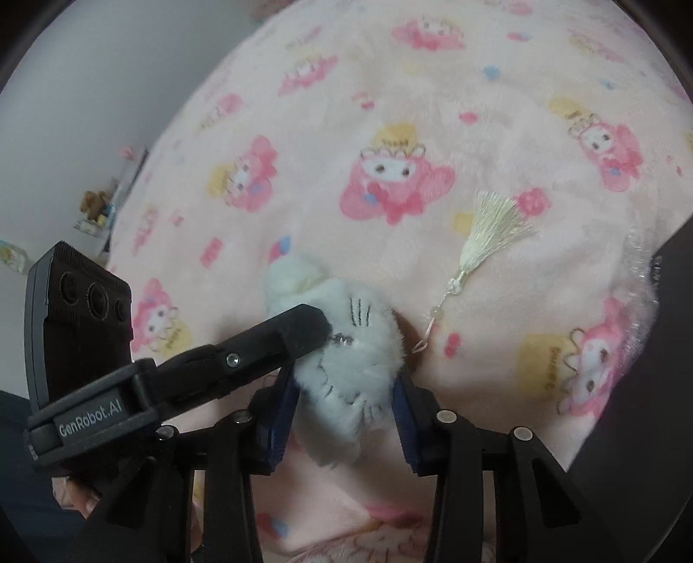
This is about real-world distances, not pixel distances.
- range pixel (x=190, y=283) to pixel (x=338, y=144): 19.9 centimetres
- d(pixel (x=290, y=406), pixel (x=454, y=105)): 24.5 centimetres
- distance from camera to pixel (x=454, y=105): 16.9 centimetres
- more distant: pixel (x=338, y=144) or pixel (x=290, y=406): pixel (x=338, y=144)
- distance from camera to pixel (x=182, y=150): 33.4 centimetres
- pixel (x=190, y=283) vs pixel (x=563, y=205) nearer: pixel (x=563, y=205)
